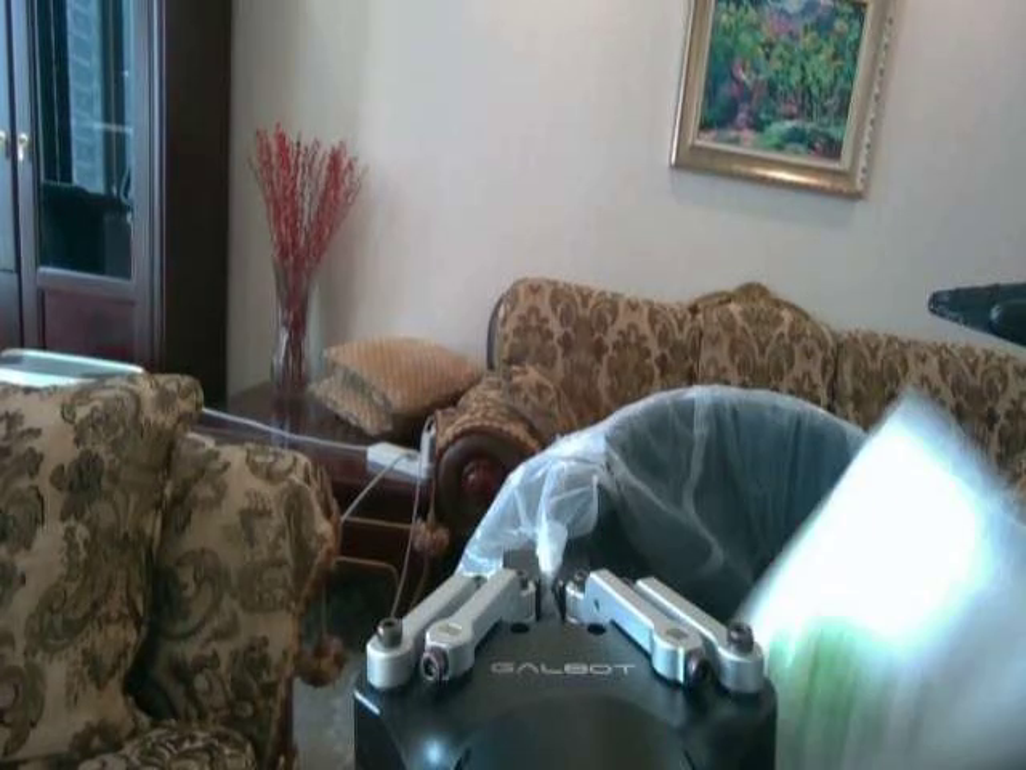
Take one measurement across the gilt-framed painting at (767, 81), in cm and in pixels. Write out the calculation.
True size ~ 79.3 cm
Opposite edges: (685, 69), (878, 99)
Size in the image = sqrt((878 - 685)**2 + (99 - 69)**2) = 195 px
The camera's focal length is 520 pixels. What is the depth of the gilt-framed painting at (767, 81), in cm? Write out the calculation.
Distance = focal length * true size / size in the image = 520 * 79.3 / 195 = 211.5 cm
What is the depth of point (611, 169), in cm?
216.4
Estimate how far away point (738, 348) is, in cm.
196.2
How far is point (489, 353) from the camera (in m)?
2.076
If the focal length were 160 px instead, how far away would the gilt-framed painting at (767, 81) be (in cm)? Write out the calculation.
Distance = focal length * true size / size in the image = 160 * 79.3 / 195 = 65.1 cm
